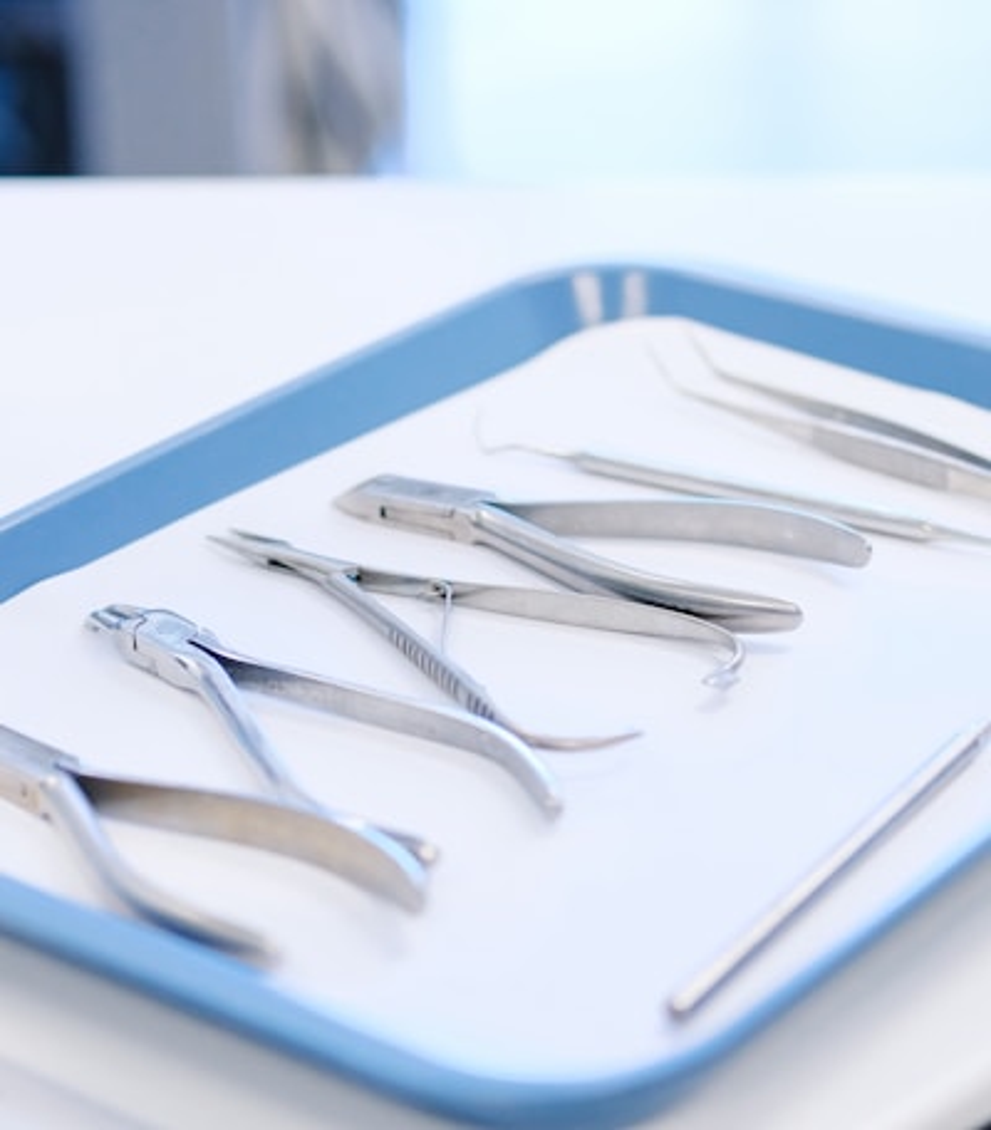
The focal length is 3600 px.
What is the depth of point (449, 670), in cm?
83.6
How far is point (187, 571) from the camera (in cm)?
91.5
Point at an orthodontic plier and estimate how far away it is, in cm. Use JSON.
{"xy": [484, 600], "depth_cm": 87.8}
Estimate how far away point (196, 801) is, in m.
0.770
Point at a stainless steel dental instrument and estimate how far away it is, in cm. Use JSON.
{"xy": [615, 521], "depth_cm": 92.1}
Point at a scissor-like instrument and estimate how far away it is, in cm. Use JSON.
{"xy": [308, 690], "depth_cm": 82.7}
